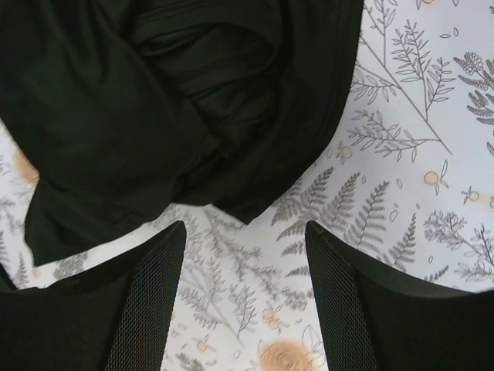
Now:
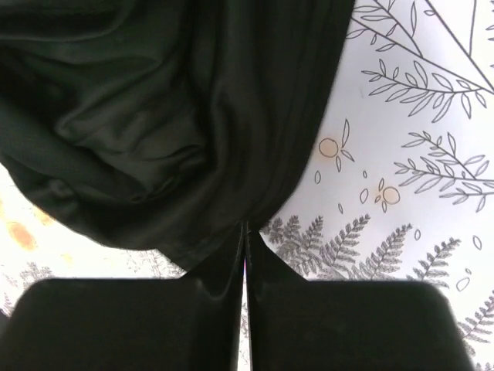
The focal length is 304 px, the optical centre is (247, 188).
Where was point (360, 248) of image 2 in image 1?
[327, 192]
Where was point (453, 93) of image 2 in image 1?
[378, 87]
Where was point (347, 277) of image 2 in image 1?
[319, 216]
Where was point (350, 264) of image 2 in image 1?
[321, 206]
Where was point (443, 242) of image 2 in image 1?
[379, 184]
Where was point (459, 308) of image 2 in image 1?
[393, 235]
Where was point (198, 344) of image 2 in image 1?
on the gripper
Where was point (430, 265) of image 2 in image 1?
[372, 202]
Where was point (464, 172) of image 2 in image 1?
[387, 135]
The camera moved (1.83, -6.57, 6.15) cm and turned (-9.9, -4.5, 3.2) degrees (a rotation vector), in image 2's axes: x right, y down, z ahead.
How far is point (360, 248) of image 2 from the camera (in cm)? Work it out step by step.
Match in image 1: (327, 192)
Lens distortion: small
With the camera's turn undone = (327, 192) rotated by (9.9, 4.5, -3.2) degrees = (353, 133)
Disparity in y = 133 - 248 = -115 px
Pixels from centre = 133 - 188 = -55 px
Depth = (focal length * move down - pixels from centre * move ahead) / disparity = (304 * (-6.57) - (-55) * 6.15) / (-115) = (-1997.28 - (-338.25)) / (-115) = -1659.03 / (-115) = 14.4 cm
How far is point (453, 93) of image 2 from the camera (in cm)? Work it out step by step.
Match in image 1: (378, 87)
Lens distortion: small
With the camera's turn undone = (378, 87) rotated by (9.9, 4.5, -3.2) degrees = (411, 10)
Disparity in y = 10 - 93 = -83 px
Pixels from centre = 10 - 188 = -178 px
Depth = (focal length * move down - pixels from centre * move ahead) / disparity = (304 * (-6.57) - (-178) * 6.15) / (-83) = (-1997.28 - (-1094.7)) / (-83) = -902.58 / (-83) = 10.9 cm
